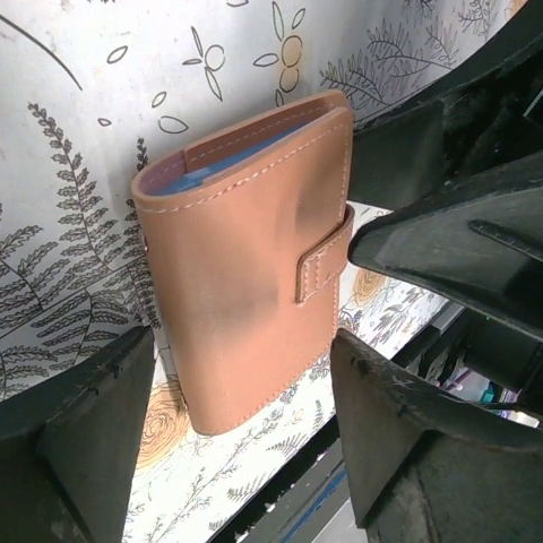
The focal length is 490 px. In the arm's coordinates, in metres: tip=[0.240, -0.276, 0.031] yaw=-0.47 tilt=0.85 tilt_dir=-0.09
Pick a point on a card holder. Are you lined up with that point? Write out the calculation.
Card holder: pixel (247, 229)
Going straight down, the gripper lands at: (235, 336)
Offset right in the image ≈ 0.003 m
Offset up in the image ≈ 0.036 m
Image right, in the arm's axes = (cos(yaw), sin(yaw)) = (cos(-0.47), sin(-0.47)) = (0.892, -0.453)
Image up, in the arm's axes = (-sin(yaw), cos(yaw)) = (0.453, 0.892)
Move = offset right × image right + offset up × image up = 0.003 × (0.892, -0.453) + 0.036 × (0.453, 0.892) = (0.019, 0.031) m
New position = tip + move = (0.240, -0.276) + (0.019, 0.031) = (0.259, -0.245) m
Distance to move = √(0.019² + 0.031²) = 0.036 m
Lined up (within 0.02 m)? 0.036 ≥ 0.02, so no
